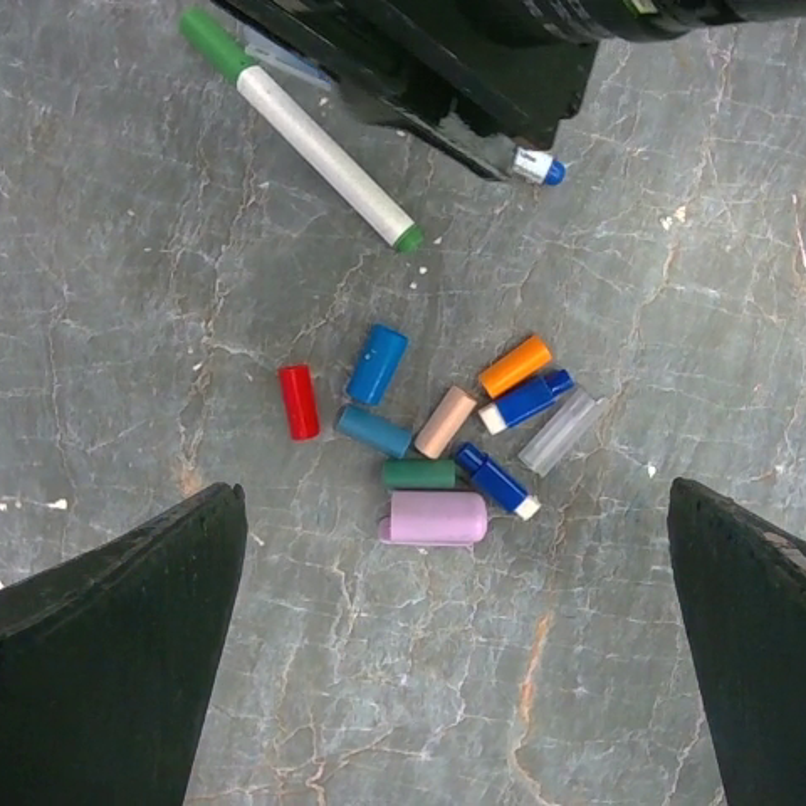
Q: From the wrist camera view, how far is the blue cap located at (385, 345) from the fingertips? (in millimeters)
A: 153 millimeters
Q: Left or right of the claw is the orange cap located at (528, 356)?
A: Right
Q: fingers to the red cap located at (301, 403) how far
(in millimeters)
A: 163 millimeters
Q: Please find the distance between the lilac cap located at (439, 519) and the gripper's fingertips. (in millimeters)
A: 151 millimeters
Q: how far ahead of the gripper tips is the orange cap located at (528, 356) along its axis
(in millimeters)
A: 126 millimeters
